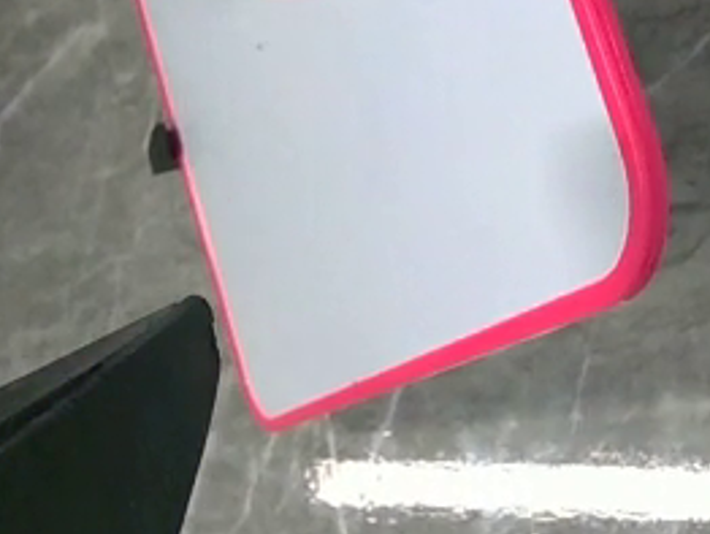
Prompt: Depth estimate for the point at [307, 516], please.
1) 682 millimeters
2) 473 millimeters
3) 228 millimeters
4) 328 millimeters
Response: 2

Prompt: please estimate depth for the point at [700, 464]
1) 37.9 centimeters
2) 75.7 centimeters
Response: 1

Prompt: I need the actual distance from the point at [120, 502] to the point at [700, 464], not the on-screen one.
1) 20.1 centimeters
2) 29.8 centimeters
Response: 2

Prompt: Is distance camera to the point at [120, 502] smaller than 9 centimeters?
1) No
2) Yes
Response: 1

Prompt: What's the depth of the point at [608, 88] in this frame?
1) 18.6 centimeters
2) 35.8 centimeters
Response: 1

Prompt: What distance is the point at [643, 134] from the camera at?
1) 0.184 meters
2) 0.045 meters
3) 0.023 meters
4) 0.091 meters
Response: 1

